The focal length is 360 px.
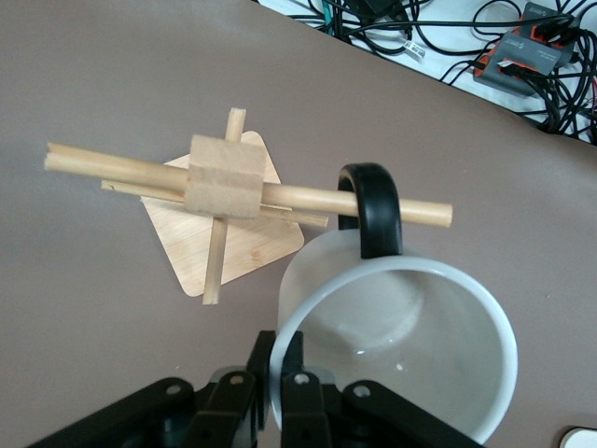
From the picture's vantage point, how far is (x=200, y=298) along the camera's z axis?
0.445m

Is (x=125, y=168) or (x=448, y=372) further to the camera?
(x=448, y=372)

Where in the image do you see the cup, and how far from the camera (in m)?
(410,356), 0.186 m

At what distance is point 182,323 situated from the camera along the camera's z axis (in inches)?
17.34

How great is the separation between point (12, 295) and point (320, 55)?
46.9 centimetres

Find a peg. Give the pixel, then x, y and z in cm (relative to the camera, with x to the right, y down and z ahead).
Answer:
(308, 198), at (0.3, -1.2, 14.8)

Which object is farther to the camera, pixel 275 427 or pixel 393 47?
pixel 393 47

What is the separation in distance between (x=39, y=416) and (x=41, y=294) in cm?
13.9

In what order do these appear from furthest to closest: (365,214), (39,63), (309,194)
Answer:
(39,63) > (309,194) > (365,214)

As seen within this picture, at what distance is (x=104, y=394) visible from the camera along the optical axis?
0.422 meters

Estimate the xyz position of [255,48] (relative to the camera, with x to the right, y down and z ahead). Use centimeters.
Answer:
(-5.9, -22.9, 45.8)

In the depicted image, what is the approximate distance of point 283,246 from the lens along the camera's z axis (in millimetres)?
457

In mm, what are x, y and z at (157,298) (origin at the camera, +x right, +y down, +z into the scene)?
(-174, 85, 435)

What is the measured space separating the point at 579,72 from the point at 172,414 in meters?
0.706

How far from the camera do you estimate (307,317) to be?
210 mm

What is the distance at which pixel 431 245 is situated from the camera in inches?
20.06

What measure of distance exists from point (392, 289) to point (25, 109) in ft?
1.476

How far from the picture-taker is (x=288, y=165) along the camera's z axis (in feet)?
1.533

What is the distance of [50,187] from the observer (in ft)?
1.346
